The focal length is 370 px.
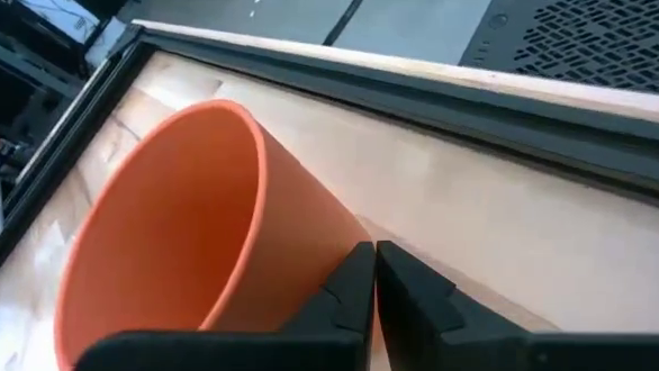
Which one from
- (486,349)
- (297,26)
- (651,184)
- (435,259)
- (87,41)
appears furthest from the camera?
(87,41)

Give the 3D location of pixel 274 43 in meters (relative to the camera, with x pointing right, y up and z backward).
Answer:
(-0.043, 0.111, -0.288)

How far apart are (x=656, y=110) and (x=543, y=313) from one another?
0.268ft

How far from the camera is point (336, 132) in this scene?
0.23 metres

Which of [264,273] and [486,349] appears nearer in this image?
[486,349]

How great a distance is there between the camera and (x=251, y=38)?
31.7 centimetres

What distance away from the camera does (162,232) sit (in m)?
0.13

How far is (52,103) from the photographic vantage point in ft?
7.96

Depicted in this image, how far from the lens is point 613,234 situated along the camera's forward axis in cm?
12.4

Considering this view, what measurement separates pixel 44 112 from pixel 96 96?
8.448ft

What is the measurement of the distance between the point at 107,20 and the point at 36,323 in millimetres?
3296

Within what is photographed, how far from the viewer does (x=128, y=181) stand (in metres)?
0.12

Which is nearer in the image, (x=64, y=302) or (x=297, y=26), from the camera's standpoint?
(x=64, y=302)

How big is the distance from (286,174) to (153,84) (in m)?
0.41

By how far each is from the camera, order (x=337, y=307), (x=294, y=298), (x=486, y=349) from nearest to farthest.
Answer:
(x=486, y=349) < (x=337, y=307) < (x=294, y=298)

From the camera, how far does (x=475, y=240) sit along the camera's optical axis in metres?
0.15

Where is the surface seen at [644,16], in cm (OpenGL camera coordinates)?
(31.4, 16.9, -35.5)

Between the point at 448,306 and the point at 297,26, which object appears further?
the point at 297,26

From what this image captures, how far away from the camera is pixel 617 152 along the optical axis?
12.1cm

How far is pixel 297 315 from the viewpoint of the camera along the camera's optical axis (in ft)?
0.20

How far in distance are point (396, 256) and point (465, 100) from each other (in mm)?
103

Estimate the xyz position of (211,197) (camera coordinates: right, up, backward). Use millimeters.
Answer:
(-44, -5, -138)
